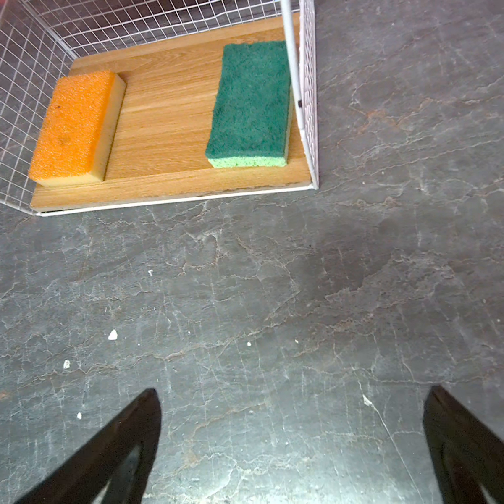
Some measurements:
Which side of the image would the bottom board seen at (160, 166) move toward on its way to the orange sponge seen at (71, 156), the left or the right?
left

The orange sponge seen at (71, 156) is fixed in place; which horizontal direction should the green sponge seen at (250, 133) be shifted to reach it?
left

